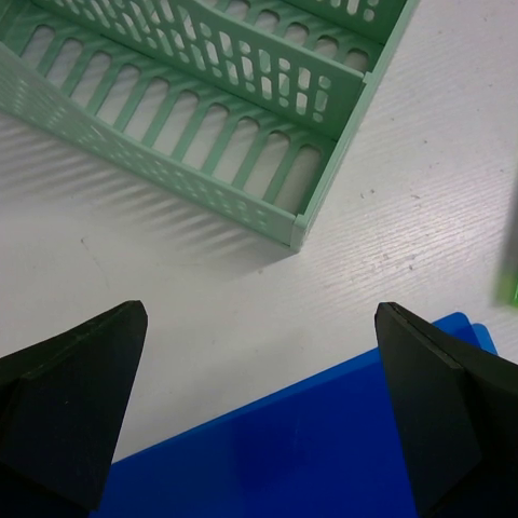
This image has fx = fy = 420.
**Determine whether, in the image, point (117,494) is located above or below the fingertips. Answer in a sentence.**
Point (117,494) appears below the fingertips in the image.

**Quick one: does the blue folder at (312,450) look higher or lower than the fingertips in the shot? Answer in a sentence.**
In the shot, the blue folder at (312,450) appears lower than the fingertips.

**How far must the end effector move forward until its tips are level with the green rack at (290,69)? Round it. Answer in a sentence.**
The green rack at (290,69) is 15 cm ahead.

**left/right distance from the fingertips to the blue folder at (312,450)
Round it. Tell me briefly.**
Estimate: 3 cm to the right.

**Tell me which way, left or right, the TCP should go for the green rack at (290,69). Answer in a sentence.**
Pretty sure it's right.

